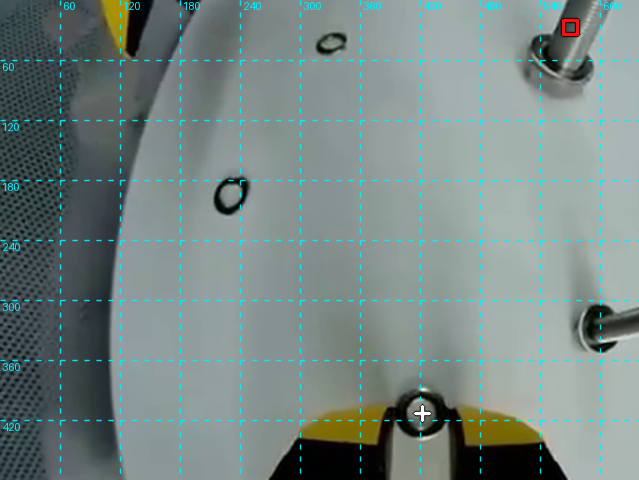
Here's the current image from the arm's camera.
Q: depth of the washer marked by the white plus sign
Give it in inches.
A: About 4.4 in
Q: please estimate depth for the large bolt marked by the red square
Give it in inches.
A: About 4.2 in
